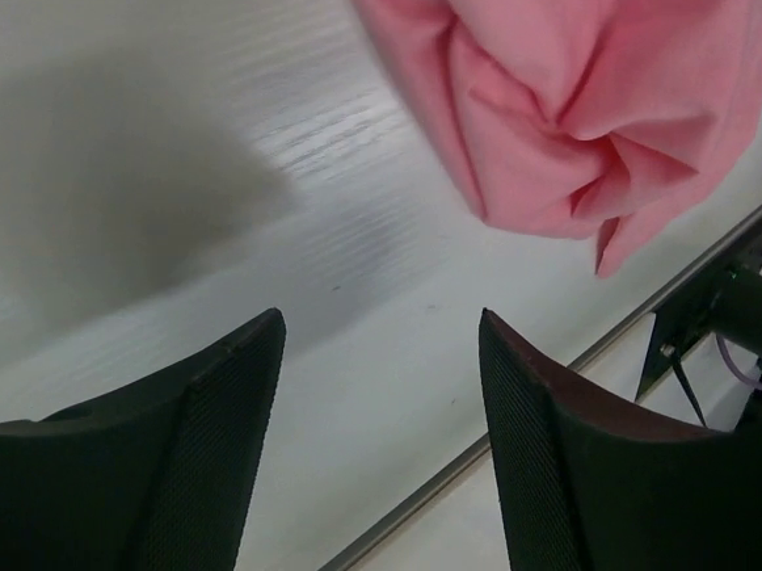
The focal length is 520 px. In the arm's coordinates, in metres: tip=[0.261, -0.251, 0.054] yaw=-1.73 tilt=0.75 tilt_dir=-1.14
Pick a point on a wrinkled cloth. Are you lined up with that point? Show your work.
Wrinkled cloth: pixel (580, 79)
Going straight down, the gripper lands at: (306, 262)
Offset right in the image ≈ 0.105 m
Offset up in the image ≈ 0.055 m
Image right, in the arm's axes = (cos(yaw), sin(yaw)) = (cos(-1.73), sin(-1.73)) = (-0.159, -0.987)
Image up, in the arm's axes = (-sin(yaw), cos(yaw)) = (0.987, -0.159)
Move = offset right · image right + offset up · image up = 0.105 · (-0.159, -0.987) + 0.055 · (0.987, -0.159) = (0.038, -0.112) m
Target = tip + move = (0.261, -0.251) + (0.038, -0.112) = (0.299, -0.363) m
Distance to move = √(0.038² + (-0.112)²) = 0.118 m
Lined up (within 0.02 m)? 0.118 ≥ 0.02, so no
